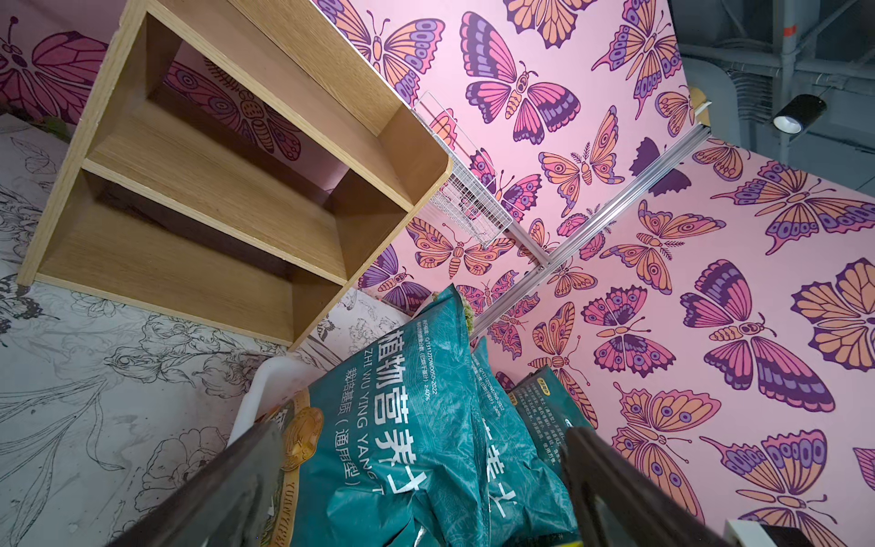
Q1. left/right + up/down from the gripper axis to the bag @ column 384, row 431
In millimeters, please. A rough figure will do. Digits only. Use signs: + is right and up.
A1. [-32, -136]

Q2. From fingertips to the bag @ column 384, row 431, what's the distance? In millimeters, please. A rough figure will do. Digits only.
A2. 175

